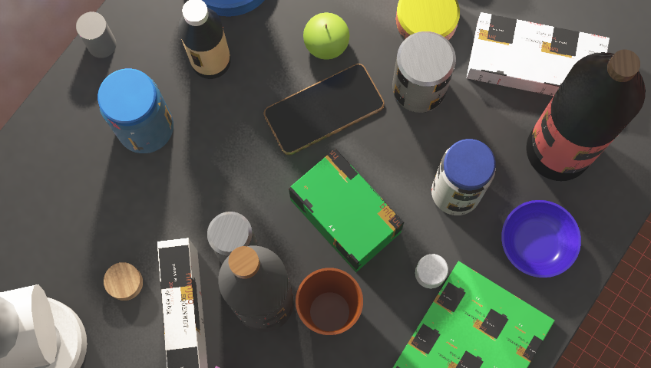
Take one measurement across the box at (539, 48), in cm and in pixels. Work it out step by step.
Real span ≈ 8.9 cm
Opposite edges: (531, 90), (544, 25)
Apparent span = sqrt((544 - 531)^2 + (90 - 25)^2) = 66 px
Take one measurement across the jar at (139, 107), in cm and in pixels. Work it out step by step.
Real span ≈ 7.3 cm
Opposite edges: (110, 127), (160, 94)
Apparent span = sqrt((160 - 110)^2 + (127 - 94)^2) = 60 px
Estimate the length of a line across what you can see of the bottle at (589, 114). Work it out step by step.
Real span ≈ 8.7 cm
Opposite edges: (559, 87), (614, 138)
Apparent span = sqrt((614 - 559)^2 + (138 - 87)^2) = 75 px
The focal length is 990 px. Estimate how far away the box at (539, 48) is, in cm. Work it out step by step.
Depth = focal length * real span / apparent span = 990 * 8.9 / 66 = 133.5 cm
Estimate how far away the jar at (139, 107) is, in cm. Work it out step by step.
Depth = focal length * real span / apparent span = 990 * 7.3 / 60 = 120.5 cm
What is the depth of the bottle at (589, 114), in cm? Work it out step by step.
Depth = focal length * real span / apparent span = 990 * 8.7 / 75 = 114.8 cm
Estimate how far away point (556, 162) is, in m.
1.243
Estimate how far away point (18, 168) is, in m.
1.321
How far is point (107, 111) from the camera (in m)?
1.205
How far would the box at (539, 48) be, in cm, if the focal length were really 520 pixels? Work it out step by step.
Depth = focal length * real span / apparent span = 520 * 8.9 / 66 = 70.1 cm
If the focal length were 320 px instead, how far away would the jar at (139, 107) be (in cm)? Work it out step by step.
Depth = focal length * real span / apparent span = 320 * 7.3 / 60 = 38.9 cm
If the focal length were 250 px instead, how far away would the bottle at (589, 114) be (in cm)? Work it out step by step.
Depth = focal length * real span / apparent span = 250 * 8.7 / 75 = 29.0 cm
